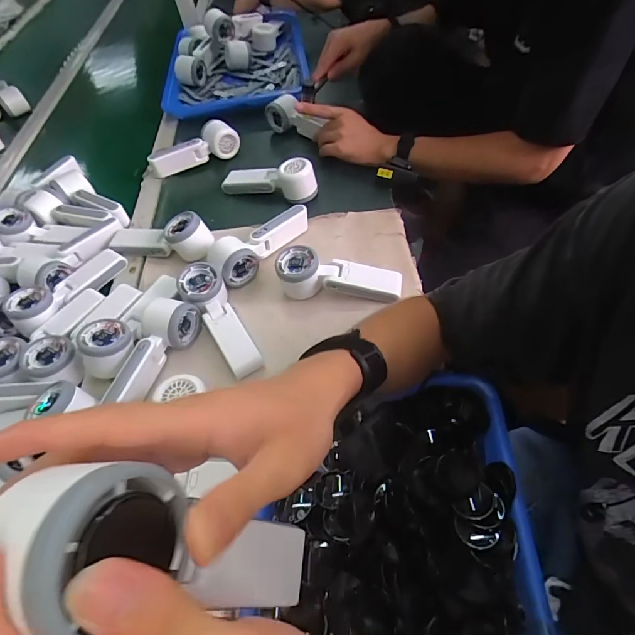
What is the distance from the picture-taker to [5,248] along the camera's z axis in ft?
2.063

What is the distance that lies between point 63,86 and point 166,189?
1.996ft

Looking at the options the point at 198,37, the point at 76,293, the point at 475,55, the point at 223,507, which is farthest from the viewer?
the point at 475,55

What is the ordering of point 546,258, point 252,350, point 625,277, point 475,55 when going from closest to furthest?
1. point 625,277
2. point 546,258
3. point 252,350
4. point 475,55

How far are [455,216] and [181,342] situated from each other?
644 millimetres

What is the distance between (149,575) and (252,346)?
373 millimetres

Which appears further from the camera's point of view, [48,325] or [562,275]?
[48,325]

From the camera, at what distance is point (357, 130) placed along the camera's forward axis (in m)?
0.674

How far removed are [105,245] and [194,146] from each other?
24.0cm

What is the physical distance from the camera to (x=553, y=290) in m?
0.314

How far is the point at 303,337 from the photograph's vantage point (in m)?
0.514

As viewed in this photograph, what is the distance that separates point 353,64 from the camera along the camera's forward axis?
813 mm

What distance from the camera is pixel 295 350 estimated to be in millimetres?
507

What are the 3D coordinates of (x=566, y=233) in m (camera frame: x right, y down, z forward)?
(0.189, -0.063, 0.302)

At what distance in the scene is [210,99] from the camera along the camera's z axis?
86.6cm

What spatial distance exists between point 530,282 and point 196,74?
877 mm

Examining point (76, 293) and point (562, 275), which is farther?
point (76, 293)

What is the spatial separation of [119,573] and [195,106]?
3.039ft

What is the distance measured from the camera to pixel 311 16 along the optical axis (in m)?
1.034

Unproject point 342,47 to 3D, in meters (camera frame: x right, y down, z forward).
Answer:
(0.050, -0.531, 0.783)

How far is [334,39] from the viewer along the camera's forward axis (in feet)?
2.488

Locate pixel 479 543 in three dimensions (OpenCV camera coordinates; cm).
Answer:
(13.8, 19.3, 34.1)

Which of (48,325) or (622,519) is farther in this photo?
(48,325)
